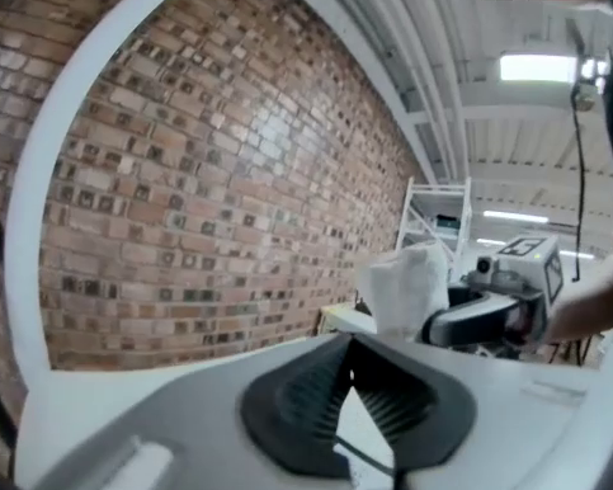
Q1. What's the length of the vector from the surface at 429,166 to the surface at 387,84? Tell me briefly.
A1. Just about 1.66 m.

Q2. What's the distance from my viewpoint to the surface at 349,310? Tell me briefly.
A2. Roughly 1.17 m from the viewpoint.

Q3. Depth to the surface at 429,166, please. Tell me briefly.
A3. Roughly 2.38 m.

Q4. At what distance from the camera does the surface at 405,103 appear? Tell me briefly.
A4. Roughly 1.60 m from the viewpoint.

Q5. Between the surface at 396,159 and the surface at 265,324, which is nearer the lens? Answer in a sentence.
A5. The surface at 265,324 is nearer.

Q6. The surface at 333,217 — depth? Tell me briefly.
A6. Close to 1.10 m.

